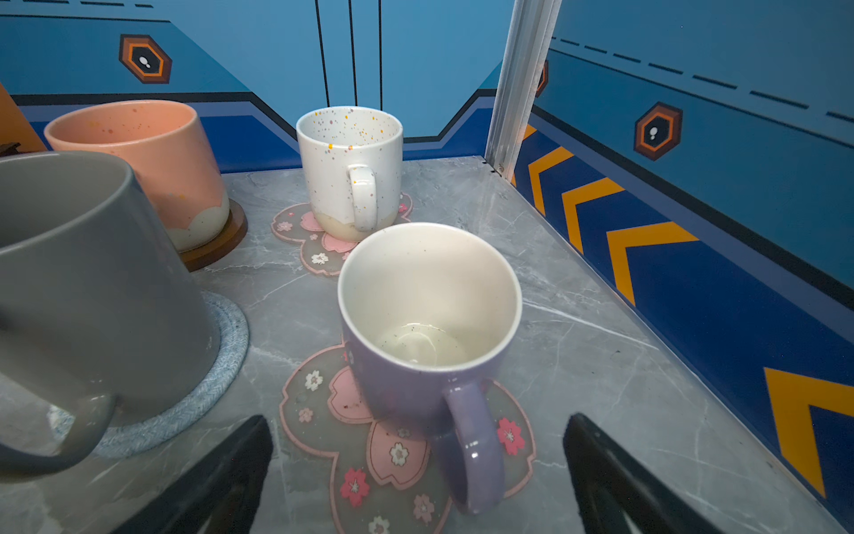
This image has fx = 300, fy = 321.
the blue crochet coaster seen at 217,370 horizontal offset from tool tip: 5.0 inches left.
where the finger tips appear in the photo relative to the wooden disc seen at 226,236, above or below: Below.
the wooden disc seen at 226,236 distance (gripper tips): 10.3 inches.
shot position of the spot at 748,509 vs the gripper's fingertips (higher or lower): Lower.
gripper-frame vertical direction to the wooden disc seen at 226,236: Down.
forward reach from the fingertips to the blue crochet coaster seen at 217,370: 3.2 inches.
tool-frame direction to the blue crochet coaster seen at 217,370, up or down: Down.
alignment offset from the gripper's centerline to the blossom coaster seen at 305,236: 4.2 inches left and 1.1 inches down.
